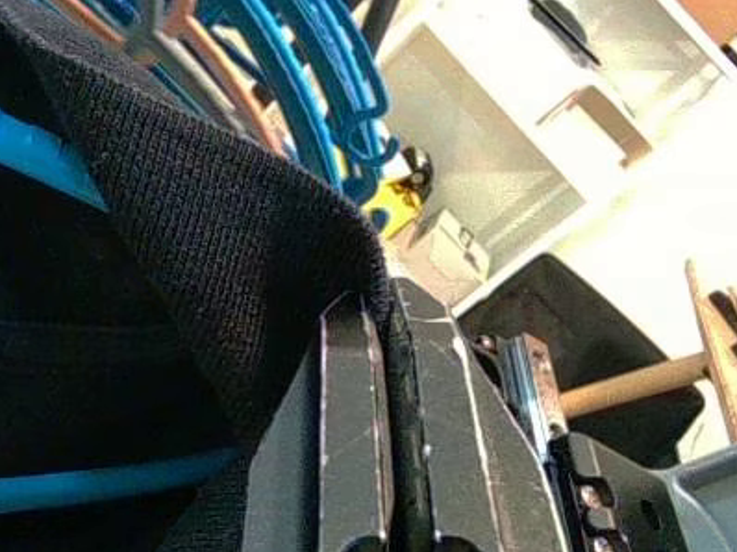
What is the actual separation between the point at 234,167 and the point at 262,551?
0.04 meters

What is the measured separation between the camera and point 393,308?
0.297 ft

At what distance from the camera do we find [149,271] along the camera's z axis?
0.296ft

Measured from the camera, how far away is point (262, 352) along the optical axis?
0.316 feet

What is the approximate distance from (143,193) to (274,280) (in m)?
0.02

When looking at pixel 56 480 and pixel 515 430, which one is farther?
pixel 56 480

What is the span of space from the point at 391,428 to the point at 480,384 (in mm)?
10

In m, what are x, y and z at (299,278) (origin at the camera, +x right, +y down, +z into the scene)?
(-0.009, 0.000, 0.093)

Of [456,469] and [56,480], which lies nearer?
[456,469]

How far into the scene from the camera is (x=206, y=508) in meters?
0.11

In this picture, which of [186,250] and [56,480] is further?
[56,480]

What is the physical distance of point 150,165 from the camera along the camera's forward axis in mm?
86

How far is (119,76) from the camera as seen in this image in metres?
0.09

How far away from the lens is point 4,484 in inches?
4.95

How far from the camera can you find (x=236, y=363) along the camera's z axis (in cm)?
9.6

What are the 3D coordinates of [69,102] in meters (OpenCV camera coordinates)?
(-0.035, -0.020, 0.084)

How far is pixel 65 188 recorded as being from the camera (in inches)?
3.77

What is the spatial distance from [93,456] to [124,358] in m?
0.03

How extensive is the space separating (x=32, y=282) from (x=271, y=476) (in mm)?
70

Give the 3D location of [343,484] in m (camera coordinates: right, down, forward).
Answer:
(-0.002, 0.018, 0.065)
